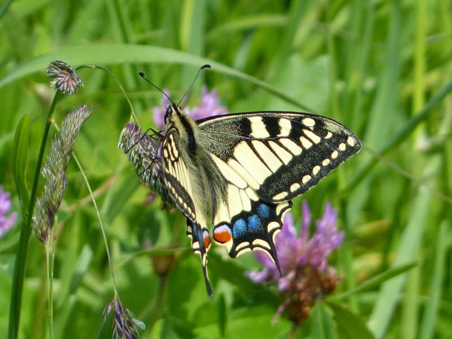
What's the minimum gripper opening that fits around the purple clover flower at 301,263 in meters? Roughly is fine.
0.02 m.
